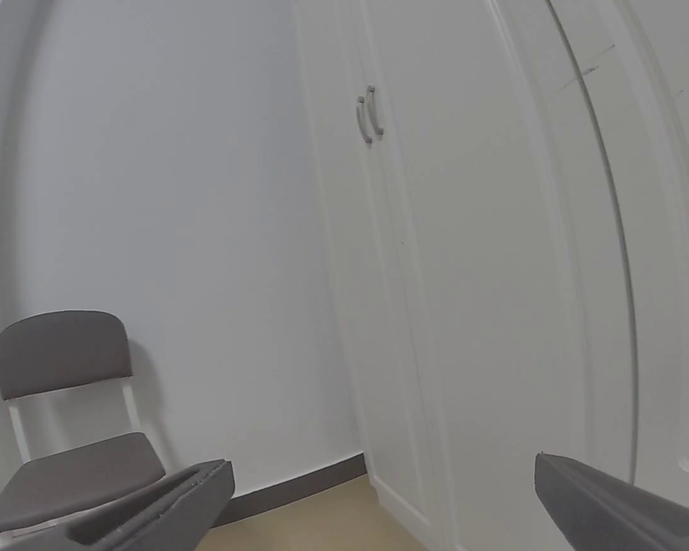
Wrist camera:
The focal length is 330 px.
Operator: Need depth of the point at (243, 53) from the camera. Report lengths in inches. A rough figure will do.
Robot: about 46 in
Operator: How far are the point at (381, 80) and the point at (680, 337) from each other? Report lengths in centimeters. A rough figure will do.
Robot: about 61 cm
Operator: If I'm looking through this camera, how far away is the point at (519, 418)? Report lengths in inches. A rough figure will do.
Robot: about 15 in
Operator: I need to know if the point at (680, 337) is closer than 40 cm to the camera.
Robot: yes
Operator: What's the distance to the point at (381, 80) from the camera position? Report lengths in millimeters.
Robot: about 578 mm
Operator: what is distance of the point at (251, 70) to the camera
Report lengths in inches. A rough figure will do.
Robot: about 46 in
